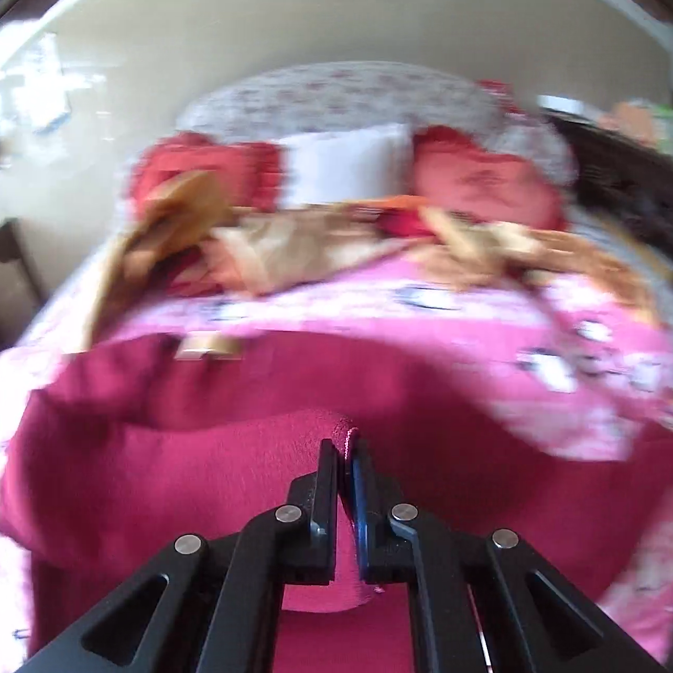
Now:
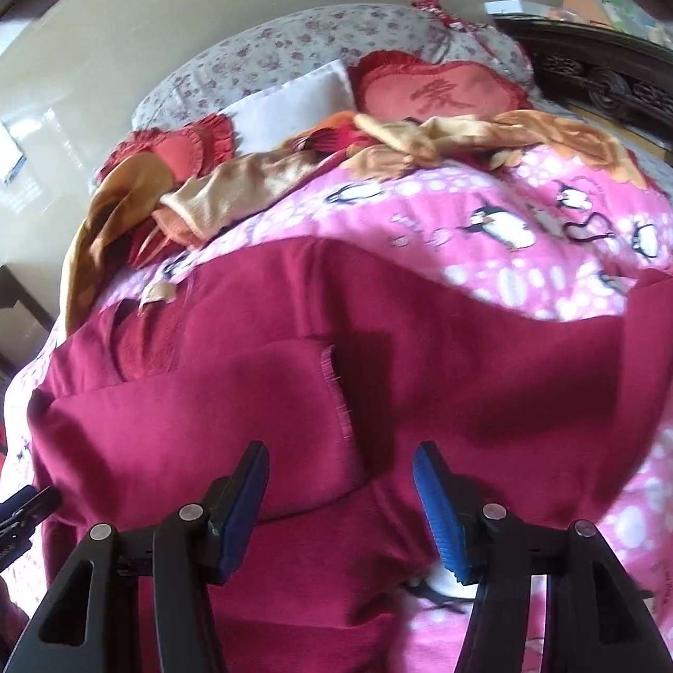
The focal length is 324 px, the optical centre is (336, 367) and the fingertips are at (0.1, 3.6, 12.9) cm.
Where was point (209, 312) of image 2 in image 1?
[281, 393]
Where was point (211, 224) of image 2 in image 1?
[269, 280]
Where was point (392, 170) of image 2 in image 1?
[452, 279]
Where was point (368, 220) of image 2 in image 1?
[436, 339]
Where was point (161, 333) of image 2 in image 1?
[222, 391]
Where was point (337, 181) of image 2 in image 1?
[402, 276]
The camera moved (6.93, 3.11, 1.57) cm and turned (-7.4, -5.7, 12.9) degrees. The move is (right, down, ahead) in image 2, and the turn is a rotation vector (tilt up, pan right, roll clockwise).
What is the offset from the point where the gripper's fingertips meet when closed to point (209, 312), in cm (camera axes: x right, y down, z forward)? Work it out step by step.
Same point in image 1: (281, 393)
Lens distortion: too large to triangulate
Estimated depth ≈ 20.3 cm
Right of the camera ≈ -8.5 cm
Down from the camera ≈ -3.7 cm
From the fingertips = (right, down, depth) − fingertips = (-8.5, -3.7, 20.3) − (0.1, 3.6, 12.9) = (-8.6, -7.3, 7.4) cm
Between the fingers? no
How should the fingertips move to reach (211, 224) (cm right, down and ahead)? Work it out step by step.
Same point in image 1: (269, 280)
Lens distortion: too large to triangulate
Estimated depth ≈ 27.7 cm
Right of the camera ≈ -12.2 cm
Down from the camera ≈ -14.0 cm
From the fingertips = (right, down, depth) − fingertips = (-12.2, -14.0, 27.7) − (0.1, 3.6, 12.9) = (-12.3, -17.6, 14.8) cm
Between the fingers? no
